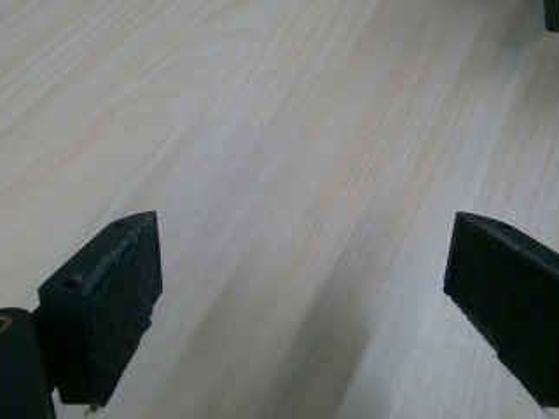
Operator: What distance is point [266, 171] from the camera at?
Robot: 0.156 meters
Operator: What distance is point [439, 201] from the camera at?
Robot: 0.155 meters
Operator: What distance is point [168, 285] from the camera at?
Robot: 0.133 meters
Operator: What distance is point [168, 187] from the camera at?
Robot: 0.150 meters
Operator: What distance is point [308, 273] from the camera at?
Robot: 0.139 meters
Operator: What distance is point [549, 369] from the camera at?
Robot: 0.069 meters
